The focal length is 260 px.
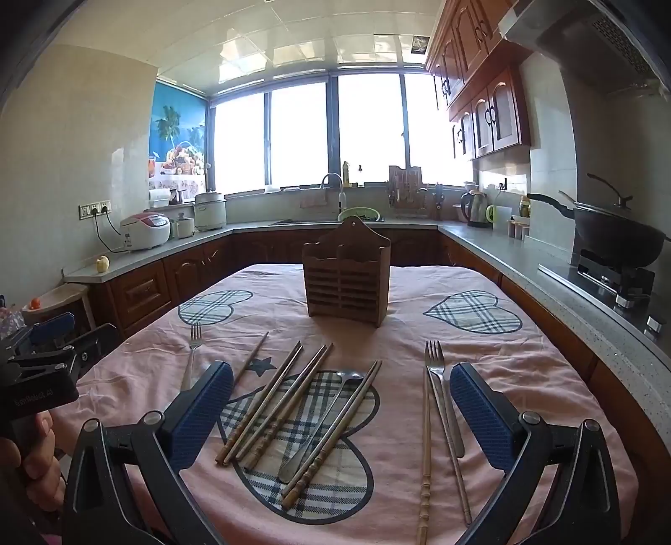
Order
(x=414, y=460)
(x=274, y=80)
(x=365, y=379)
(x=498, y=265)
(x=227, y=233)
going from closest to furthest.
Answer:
(x=414, y=460)
(x=365, y=379)
(x=498, y=265)
(x=227, y=233)
(x=274, y=80)

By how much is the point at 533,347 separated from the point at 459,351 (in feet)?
0.444

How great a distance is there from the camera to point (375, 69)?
5.859 ft

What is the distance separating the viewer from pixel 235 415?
0.829 ft

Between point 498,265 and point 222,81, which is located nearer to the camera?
point 498,265

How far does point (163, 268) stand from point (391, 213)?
173.0 cm

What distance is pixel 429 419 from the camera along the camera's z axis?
23.8cm

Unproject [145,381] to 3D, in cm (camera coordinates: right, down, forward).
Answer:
(-29.3, 14.1, 28.6)

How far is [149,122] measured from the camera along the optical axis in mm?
1235

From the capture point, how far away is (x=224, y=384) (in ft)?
0.306

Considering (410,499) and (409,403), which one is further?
(409,403)

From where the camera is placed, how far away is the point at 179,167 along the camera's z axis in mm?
1856

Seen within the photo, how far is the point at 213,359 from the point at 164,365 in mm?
90

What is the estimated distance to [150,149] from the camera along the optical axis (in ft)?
4.693

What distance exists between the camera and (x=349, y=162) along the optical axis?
7.293ft

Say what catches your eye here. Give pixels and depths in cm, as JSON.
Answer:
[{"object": "utensil holder", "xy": [347, 275], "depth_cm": 44.0}, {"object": "spoon", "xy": [323, 419], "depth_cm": 25.0}]

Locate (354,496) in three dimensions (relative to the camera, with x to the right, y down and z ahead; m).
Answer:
(0.011, 0.173, 0.161)

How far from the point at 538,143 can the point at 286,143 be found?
86.41 inches
